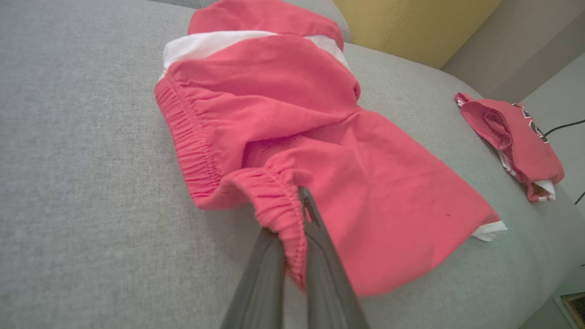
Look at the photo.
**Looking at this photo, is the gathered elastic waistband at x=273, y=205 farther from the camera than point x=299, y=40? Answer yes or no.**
No

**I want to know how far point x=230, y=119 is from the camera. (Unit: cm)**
13.2 centimetres

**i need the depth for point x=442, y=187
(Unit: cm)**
20.6 centimetres

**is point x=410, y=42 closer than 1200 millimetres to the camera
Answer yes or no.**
Yes

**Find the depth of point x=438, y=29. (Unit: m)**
0.563 metres

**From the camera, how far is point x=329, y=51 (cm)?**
18.5 centimetres

